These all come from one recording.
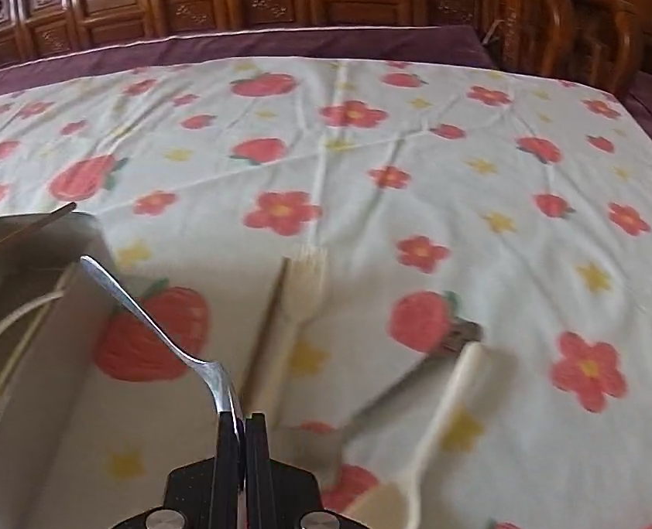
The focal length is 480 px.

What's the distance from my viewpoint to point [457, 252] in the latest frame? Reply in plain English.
It's about 327 millimetres away.
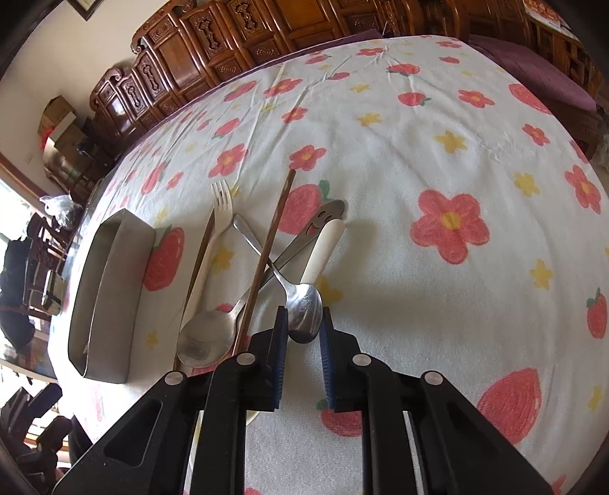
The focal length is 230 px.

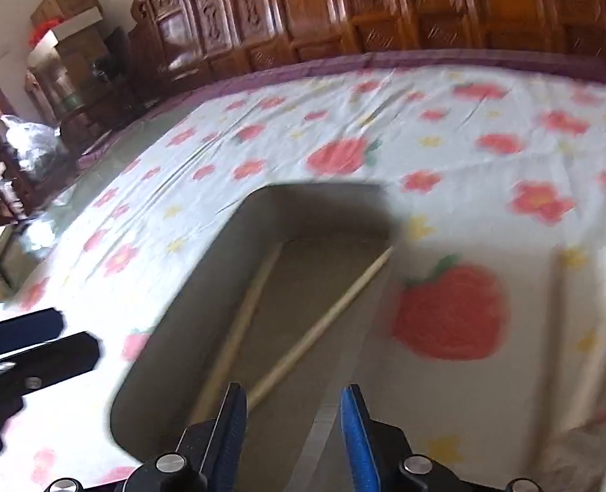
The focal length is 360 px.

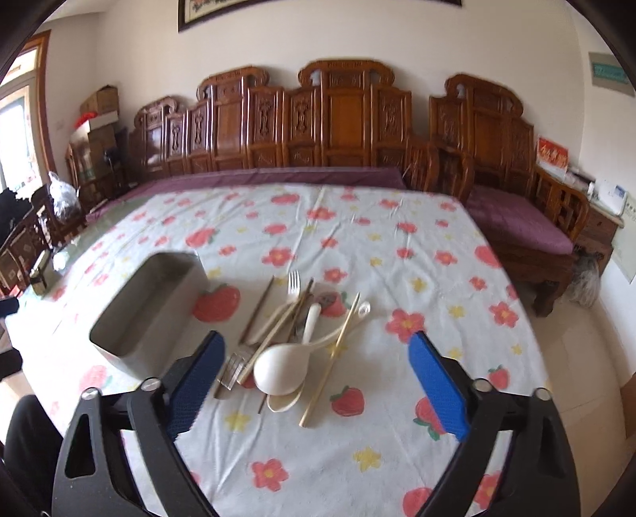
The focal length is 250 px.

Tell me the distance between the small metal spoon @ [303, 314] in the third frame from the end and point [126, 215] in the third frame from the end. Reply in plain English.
Around 238 millimetres, point to point.
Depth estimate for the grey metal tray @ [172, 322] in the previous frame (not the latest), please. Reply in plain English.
About 207 millimetres.
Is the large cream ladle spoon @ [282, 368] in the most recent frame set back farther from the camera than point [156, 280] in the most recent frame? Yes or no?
no
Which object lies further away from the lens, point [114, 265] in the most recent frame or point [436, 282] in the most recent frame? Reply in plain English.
Point [114, 265] in the most recent frame is the farther one.
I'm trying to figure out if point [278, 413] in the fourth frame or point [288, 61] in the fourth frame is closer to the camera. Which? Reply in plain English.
It's point [278, 413] in the fourth frame.
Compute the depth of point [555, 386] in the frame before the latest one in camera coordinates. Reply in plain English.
Close to 150 millimetres.
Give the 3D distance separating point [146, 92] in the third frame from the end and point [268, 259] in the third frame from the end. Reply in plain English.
~1624 millimetres
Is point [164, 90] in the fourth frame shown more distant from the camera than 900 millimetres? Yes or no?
yes
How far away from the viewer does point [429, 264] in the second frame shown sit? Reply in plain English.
Looks like 125 millimetres.
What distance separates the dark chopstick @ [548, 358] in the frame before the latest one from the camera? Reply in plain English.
About 164 millimetres from the camera.
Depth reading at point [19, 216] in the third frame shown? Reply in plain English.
The depth is 1228 millimetres.
